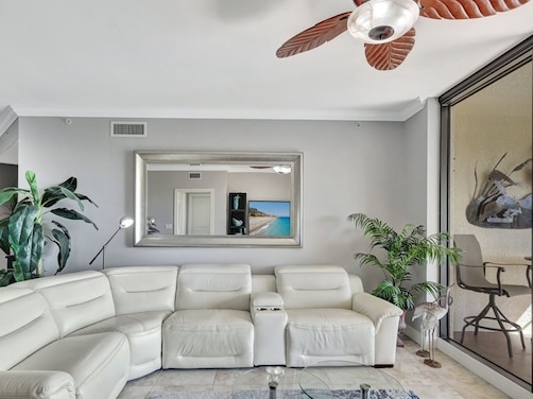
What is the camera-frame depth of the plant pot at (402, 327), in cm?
303.3
